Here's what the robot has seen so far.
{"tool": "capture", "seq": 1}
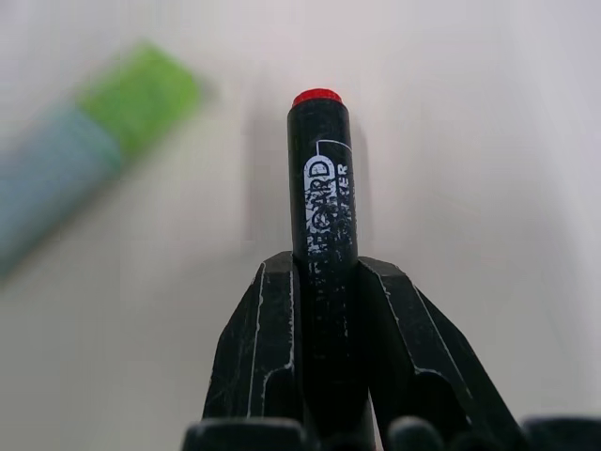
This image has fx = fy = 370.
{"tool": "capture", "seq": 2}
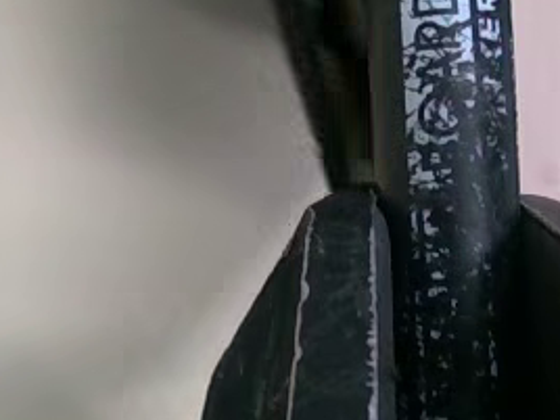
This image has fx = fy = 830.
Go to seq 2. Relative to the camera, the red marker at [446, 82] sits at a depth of 0.090 m.
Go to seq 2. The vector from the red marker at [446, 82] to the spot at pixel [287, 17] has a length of 0.028 m.
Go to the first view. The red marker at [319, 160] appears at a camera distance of 0.095 m.
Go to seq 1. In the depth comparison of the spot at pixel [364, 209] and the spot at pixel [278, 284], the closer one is the spot at pixel [278, 284].
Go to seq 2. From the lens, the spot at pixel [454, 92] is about 0.090 m away.
